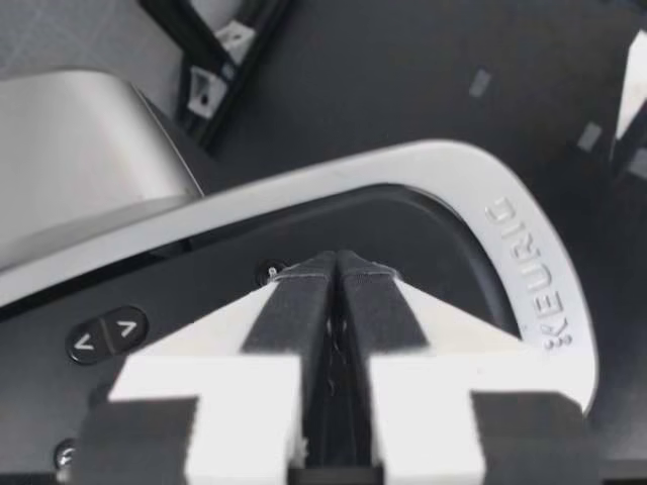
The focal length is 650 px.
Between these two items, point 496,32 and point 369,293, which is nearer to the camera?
point 369,293

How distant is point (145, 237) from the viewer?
17.5 centimetres

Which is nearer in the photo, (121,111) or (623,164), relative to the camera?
(121,111)

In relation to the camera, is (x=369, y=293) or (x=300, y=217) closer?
(x=369, y=293)

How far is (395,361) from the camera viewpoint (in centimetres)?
6.8

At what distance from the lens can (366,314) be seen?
0.277 feet

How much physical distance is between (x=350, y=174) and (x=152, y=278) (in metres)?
0.060

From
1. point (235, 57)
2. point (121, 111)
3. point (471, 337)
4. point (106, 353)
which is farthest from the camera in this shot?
point (235, 57)

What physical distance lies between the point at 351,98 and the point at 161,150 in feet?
0.950

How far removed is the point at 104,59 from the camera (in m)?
0.368

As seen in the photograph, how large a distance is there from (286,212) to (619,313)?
345 millimetres

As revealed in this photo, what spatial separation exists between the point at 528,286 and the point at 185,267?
0.303ft

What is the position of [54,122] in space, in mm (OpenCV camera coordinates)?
(-90, -36, 201)

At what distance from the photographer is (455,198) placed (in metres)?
0.179

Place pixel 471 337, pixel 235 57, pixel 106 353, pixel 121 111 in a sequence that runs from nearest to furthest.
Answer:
1. pixel 471 337
2. pixel 106 353
3. pixel 121 111
4. pixel 235 57

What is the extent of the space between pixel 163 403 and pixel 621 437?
450 mm

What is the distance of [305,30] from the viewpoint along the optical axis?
19.08 inches

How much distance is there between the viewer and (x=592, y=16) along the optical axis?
45.3cm

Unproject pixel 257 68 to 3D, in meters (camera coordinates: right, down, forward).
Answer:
(-0.064, -0.127, 0.481)

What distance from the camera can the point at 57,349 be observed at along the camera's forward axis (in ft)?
0.551

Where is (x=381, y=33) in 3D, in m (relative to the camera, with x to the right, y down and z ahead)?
(0.028, -0.152, 0.476)

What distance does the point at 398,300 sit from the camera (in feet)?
0.294

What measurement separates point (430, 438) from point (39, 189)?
0.173 m
